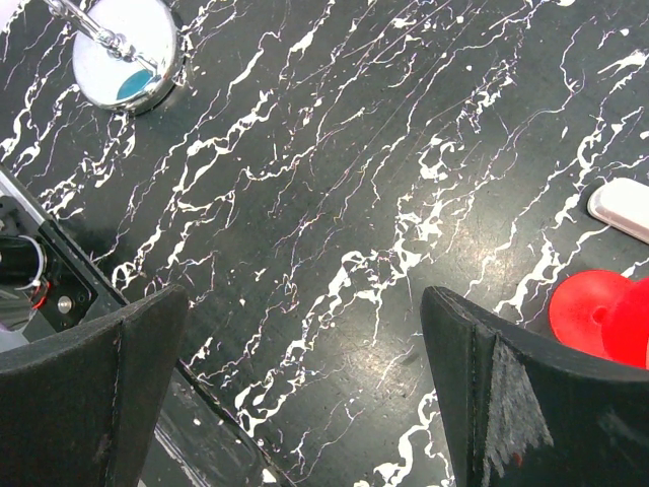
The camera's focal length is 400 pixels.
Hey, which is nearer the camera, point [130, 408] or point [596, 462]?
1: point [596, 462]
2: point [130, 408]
1: point [596, 462]

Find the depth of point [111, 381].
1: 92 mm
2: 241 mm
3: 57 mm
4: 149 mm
1: 92 mm

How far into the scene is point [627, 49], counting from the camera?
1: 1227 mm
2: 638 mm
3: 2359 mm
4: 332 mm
4: 332 mm

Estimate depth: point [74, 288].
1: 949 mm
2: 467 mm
2: 467 mm

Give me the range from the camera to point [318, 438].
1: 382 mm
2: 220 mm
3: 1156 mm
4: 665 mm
1: 382 mm

